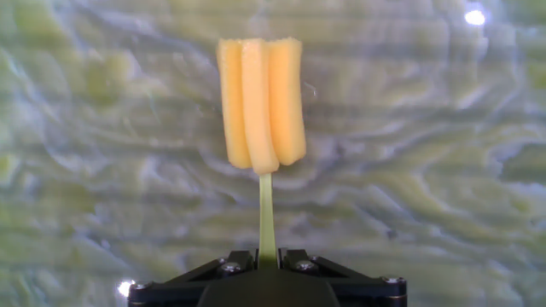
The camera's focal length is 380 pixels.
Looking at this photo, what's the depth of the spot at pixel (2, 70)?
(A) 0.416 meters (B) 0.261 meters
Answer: (B) 0.261 meters
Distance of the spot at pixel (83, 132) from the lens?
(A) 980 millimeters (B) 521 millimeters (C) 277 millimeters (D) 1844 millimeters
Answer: (C) 277 millimeters
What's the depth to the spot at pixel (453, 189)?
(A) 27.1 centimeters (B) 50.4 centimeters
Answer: (A) 27.1 centimeters
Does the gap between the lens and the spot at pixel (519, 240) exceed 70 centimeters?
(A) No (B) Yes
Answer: (A) No
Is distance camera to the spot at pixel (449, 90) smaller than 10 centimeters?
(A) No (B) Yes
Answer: (A) No
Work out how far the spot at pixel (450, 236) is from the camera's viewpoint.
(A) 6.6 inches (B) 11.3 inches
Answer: (B) 11.3 inches
